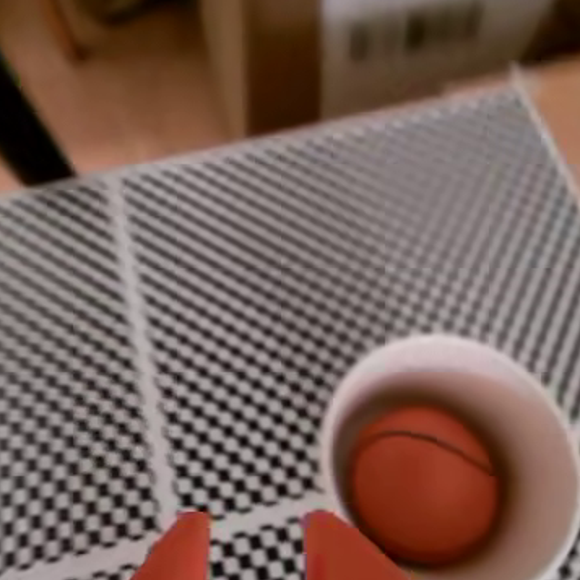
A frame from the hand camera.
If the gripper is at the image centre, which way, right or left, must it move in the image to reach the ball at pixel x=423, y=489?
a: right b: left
a
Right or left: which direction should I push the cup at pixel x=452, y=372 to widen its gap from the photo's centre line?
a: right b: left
a
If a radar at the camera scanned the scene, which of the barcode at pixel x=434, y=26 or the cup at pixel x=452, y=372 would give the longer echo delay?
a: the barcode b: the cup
a
